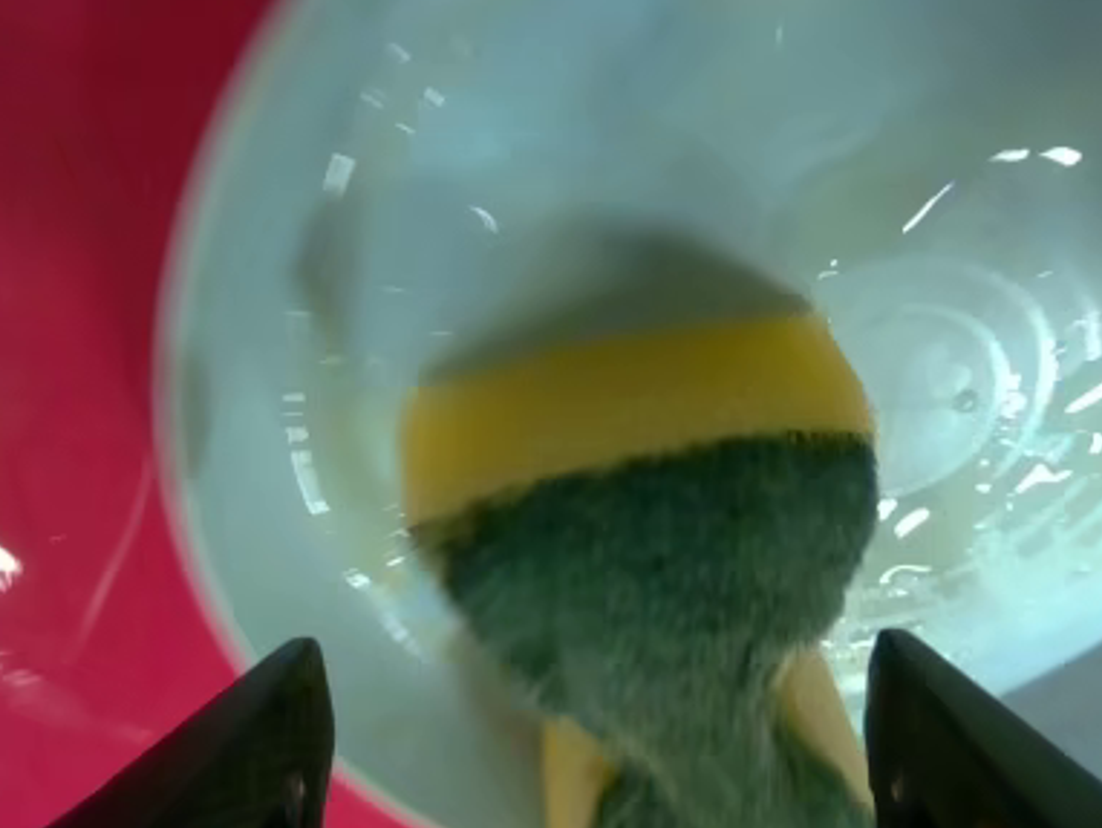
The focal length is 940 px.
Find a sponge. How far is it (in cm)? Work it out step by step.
Position in the image: (638, 457)
Opposite edges: (428, 562), (858, 562)
Apparent size = 858 - 428 = 430 px
Actual size: about 5.1 cm
Depth = focal length * actual size / apparent size = 940 * 5.1 / 430 = 11.1 cm
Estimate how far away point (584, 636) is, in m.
0.109
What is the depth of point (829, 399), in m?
0.109
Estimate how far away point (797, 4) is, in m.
0.107
